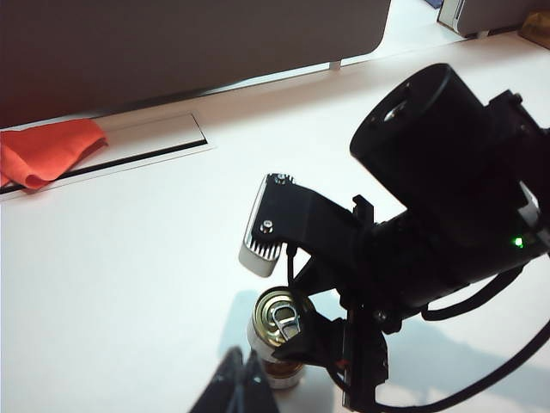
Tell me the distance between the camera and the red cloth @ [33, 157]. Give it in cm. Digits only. 57.2
